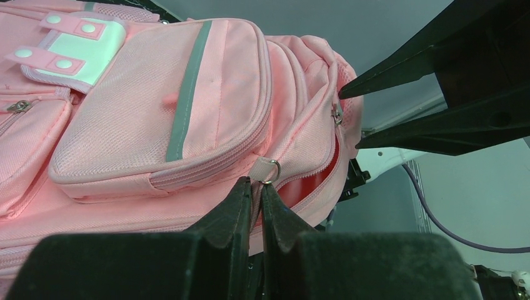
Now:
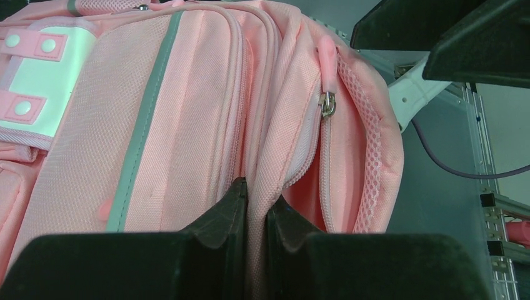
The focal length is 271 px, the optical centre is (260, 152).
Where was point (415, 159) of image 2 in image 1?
[371, 207]
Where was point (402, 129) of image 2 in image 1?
[371, 177]
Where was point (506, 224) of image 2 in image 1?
hidden
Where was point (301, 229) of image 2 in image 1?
on the gripper
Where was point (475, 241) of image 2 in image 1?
hidden
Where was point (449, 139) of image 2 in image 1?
[396, 194]
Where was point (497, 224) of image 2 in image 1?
hidden
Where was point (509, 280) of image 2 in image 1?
out of view
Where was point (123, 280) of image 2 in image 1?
on the gripper
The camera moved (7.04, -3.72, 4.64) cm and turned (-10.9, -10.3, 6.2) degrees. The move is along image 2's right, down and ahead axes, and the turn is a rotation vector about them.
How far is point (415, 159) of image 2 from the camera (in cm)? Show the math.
In image 1: (371, 207)
Lens distortion: small
Corrected for the turn = (371, 207) rotated by (10.9, 10.3, -6.2) degrees = (434, 141)
Shift in x = 434 - 415 = 19 px
Pixels from centre = 434 - 260 = 174 px
Depth = (focal length * move right - pixels from centre * move ahead) / shift = (271 * 7.04 - 174 * 4.64) / 19 = (1907.84 - 807.36) / 19 = 1100.48 / 19 = 57.9 cm
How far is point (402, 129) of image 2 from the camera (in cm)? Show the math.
In image 1: (371, 177)
Lens distortion: small
Corrected for the turn = (371, 177) rotated by (10.9, 10.3, -6.2) degrees = (433, 109)
Shift in x = 433 - 402 = 31 px
Pixels from centre = 433 - 260 = 173 px
Depth = (focal length * move right - pixels from centre * move ahead) / shift = (271 * 7.04 - 173 * 4.64) / 31 = (1907.84 - 802.72) / 31 = 1105.12 / 31 = 35.6 cm
